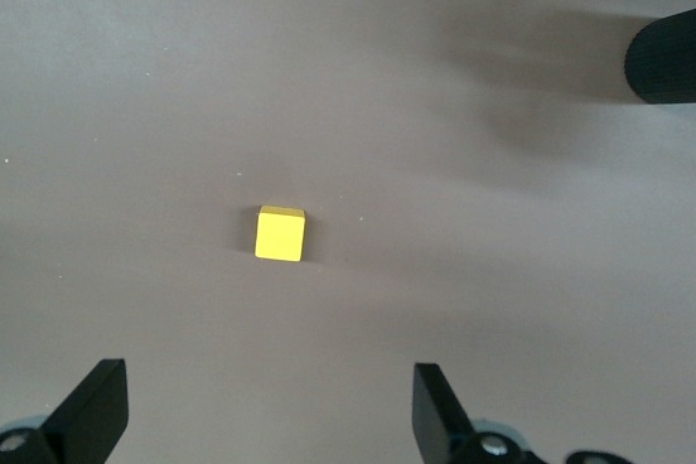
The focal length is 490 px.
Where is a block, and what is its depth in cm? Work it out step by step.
Pixel: (279, 236)
Edge pixels: (257, 231), (304, 236)
Span in the image = √((304 - 257)² + (236 - 231)²) = 47 px
Real span ≈ 5.2 cm
Depth = focal length × real span / span in the image = 490 × 5.2 / 47 = 54.2 cm
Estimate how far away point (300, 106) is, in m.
0.56
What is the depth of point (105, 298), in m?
0.59
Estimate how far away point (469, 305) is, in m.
0.60
